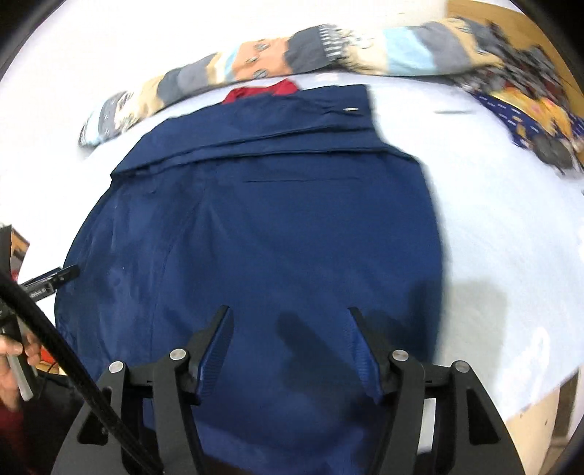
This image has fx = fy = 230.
Prompt: How far does the camera sit from the point @ (352,109), in cm? Roughly is fine. Answer in JSON.
Response: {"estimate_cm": 30}

Prompt: I'd like to know how much farther the point at (253,235) is than the point at (389,258) from where the camera is. Give it in cm. Roughly is fine. Answer in JSON.
Response: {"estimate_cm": 4}

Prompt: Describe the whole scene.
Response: A navy garment is spread out on a white surface, with a bit of red fabric at its top edge. Patterned fabric in grey, yellow, orange and light blue runs along the far side. Black gripper fingers reach in from the bottom, and part of a hand shows at the left edge.

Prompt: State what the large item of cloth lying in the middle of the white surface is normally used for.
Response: It is normally worn as clothing.

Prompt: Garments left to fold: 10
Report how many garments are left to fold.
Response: 10 garments

Prompt: Is distance camera to the point at (413,387) smaller than 2.3 cm? Answer in JSON.
Response: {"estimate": false}

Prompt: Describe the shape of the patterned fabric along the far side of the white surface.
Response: Long, curved roll

